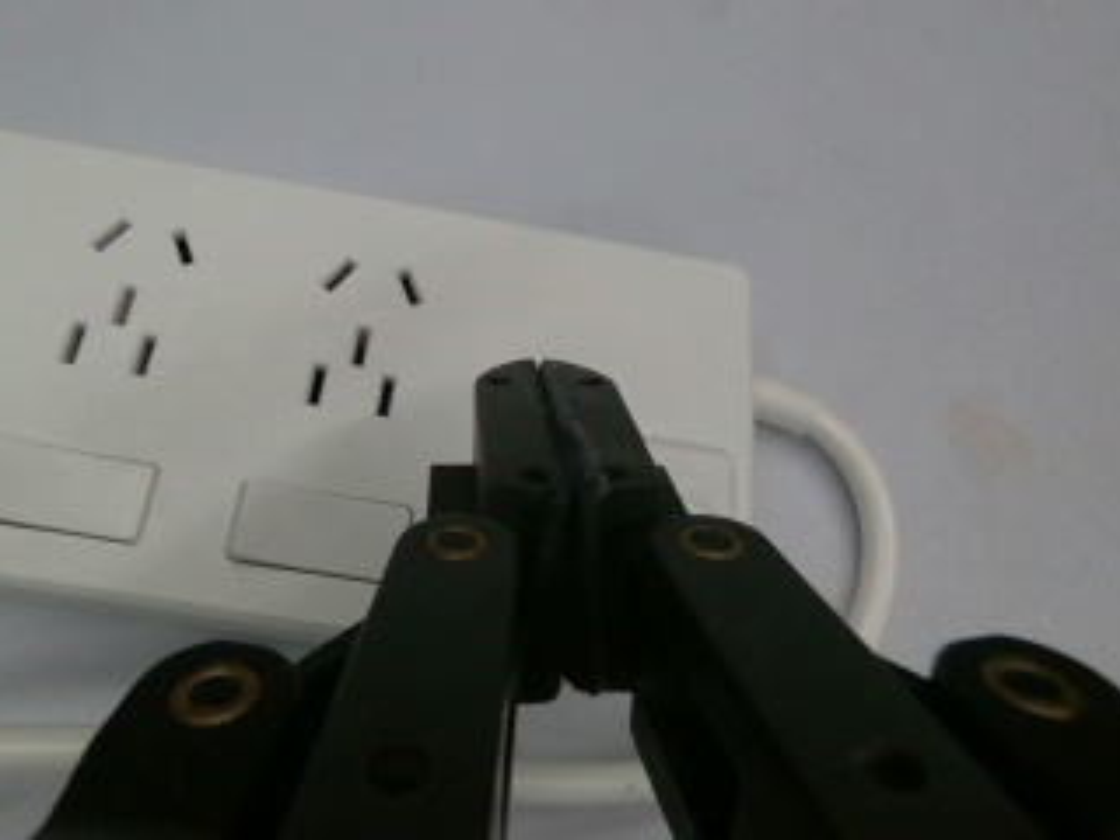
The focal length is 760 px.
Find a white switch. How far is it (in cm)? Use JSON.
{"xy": [36, 484], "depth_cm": 12.5}
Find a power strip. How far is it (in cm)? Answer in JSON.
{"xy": [117, 362], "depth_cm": 13.5}
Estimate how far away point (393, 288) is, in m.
0.146
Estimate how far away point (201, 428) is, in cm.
13.2
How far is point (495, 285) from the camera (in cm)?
14.9
